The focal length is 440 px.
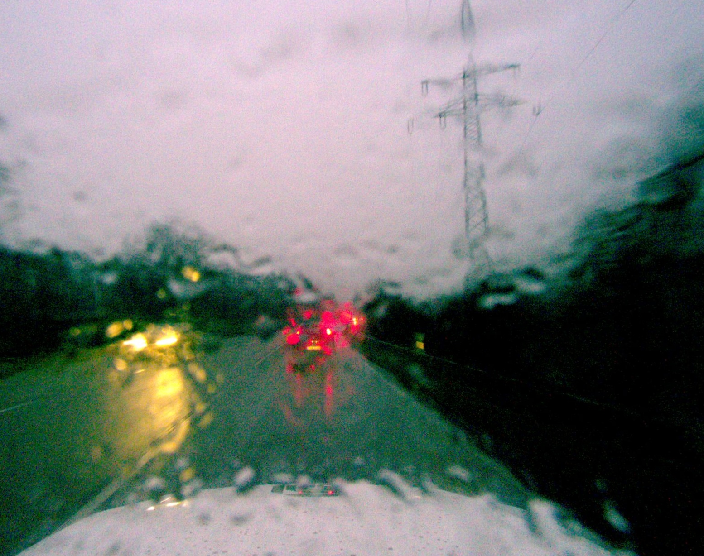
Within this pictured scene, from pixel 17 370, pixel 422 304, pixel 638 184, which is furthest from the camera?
pixel 422 304

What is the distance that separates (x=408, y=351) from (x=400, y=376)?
841 mm

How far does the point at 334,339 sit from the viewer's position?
15412mm

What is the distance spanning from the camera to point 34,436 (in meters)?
5.30

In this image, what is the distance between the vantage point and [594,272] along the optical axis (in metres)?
10.2

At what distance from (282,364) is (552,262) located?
28.7 feet

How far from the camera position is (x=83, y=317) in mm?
18368

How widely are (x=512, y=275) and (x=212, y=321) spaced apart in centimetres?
2795

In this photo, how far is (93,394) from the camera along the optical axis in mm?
8545

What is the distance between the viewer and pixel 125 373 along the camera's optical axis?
1207 cm

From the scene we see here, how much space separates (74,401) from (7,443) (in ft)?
10.3

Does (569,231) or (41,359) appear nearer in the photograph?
(569,231)

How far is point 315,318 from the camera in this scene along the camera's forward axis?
15555 millimetres

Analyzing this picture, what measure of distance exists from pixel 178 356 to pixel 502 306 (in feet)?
41.4

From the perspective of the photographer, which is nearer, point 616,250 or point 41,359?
point 616,250

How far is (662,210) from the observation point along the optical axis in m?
9.10

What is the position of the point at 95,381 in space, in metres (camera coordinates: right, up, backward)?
(-6.68, -2.67, -10.48)

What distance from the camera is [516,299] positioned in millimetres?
14495

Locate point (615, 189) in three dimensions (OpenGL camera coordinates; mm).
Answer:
(5334, 1736, -10008)

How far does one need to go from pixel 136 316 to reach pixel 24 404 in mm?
17101

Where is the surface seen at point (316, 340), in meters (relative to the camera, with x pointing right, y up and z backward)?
(-1.34, -2.24, -15.42)

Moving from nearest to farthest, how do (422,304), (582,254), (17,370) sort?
(582,254)
(17,370)
(422,304)
